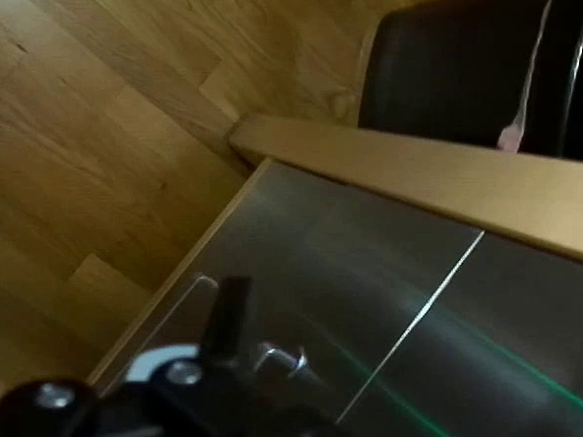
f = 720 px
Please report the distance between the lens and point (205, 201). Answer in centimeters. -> 110.8 cm
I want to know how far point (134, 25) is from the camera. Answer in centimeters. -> 103.0 cm
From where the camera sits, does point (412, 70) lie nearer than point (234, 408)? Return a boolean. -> False
